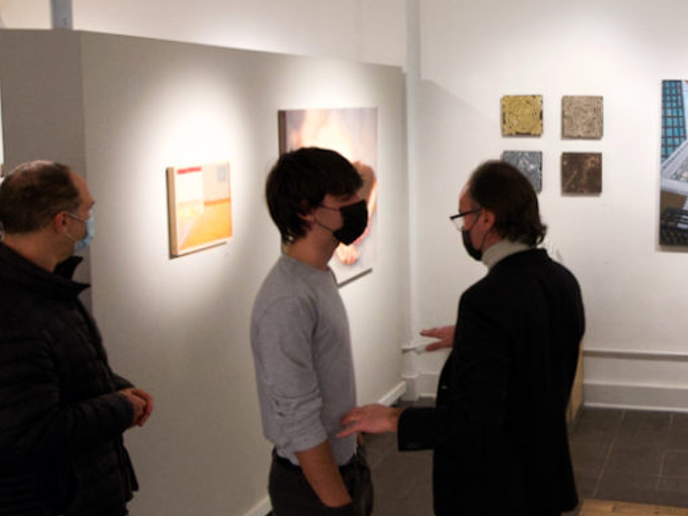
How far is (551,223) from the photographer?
606 centimetres

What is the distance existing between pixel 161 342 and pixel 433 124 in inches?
124

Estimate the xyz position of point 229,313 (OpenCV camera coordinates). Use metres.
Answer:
(-0.52, 0.25, 4.26)

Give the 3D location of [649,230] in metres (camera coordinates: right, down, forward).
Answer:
(2.18, -0.19, 5.86)

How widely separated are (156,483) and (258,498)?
1.00m

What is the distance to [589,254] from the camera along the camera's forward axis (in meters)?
6.04

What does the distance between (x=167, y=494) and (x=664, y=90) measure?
4046mm

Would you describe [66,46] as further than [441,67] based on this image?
No

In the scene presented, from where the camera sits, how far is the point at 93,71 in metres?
3.28

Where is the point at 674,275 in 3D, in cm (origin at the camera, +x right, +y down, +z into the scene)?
(236, 13, 586)

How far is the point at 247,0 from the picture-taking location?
6.57 m

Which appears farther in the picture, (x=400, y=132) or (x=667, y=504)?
(x=400, y=132)

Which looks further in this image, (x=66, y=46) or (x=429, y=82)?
(x=429, y=82)

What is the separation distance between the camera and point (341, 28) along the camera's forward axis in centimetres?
634

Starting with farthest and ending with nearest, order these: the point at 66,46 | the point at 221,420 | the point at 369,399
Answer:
1. the point at 369,399
2. the point at 221,420
3. the point at 66,46

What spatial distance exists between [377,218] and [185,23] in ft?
7.58

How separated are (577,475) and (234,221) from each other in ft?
8.22

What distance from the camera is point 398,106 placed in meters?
6.11

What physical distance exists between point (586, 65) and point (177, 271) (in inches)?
134

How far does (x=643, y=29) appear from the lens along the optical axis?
563 centimetres

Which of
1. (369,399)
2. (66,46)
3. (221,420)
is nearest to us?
(66,46)

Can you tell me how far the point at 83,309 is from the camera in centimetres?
259

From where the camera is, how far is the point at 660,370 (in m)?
6.03
